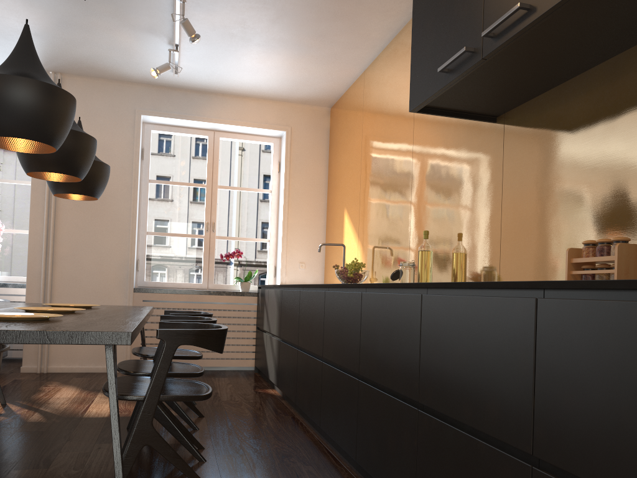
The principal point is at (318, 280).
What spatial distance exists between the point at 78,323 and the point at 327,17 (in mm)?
2834

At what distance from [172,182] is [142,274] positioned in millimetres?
994

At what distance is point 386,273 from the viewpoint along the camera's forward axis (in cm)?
412

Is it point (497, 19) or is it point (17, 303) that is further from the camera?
point (17, 303)

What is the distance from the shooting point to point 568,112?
2.27m

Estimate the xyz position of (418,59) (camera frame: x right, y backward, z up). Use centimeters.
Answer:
(47, -259, 104)

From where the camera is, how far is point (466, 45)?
216 cm

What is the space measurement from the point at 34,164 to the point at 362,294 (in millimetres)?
1826

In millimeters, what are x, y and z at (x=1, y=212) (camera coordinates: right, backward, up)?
(-30901, -53633, 6611)

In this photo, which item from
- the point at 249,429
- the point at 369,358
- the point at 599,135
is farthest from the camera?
the point at 249,429

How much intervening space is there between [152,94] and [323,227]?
2.14m

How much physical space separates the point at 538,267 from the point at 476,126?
954mm

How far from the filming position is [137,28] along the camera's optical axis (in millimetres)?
4186

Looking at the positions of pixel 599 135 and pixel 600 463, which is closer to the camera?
pixel 600 463

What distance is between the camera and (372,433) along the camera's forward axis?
7.65ft

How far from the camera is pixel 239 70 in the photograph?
4900 millimetres

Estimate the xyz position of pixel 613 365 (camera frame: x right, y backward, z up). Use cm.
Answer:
(58, -109, -17)

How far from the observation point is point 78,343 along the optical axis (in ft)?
6.13

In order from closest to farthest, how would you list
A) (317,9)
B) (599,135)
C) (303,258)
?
(599,135), (317,9), (303,258)

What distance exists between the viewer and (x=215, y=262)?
5511 centimetres

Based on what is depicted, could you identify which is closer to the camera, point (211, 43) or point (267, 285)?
point (211, 43)

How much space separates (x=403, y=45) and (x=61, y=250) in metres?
3.53

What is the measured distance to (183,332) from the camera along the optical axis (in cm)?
222
